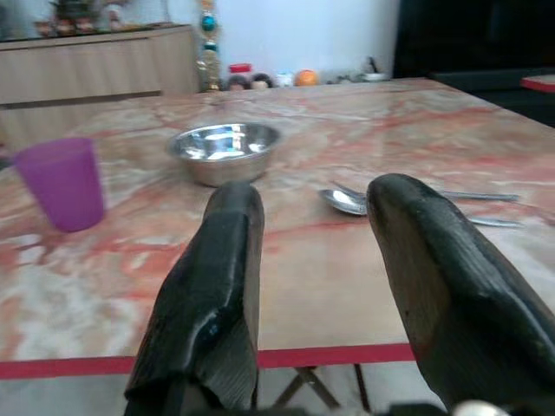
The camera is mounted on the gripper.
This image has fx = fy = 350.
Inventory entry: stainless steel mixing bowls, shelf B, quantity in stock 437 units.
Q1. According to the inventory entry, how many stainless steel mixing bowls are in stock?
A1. There are 437 units in stock.

Q2. Do you think the spot at (30, 170) or the spot at (147, 84) is closer to the camera?
A2. The spot at (30, 170) is closer to the camera.

Q3. Is distance camera to the spot at (349, 164) smaller than 20 centimetres?
A3. nope

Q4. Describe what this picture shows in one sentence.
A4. Two black gripper fingers reach toward a marble-patterned table holding a purple cup, a metal bowl and some metal cutlery, with a cabinet and various small items in the background.

Q5. Is the bowl at pixel (225, 149) or is the cup at pixel (62, 182) the farther one from the camera?
A5. The more distant is the bowl.

Q6. I'd like the distance from the camera to the spoons at pixel (347, 201).
A6. It's roughly 34.3 centimetres from the lens.

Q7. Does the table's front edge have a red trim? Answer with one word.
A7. Yes

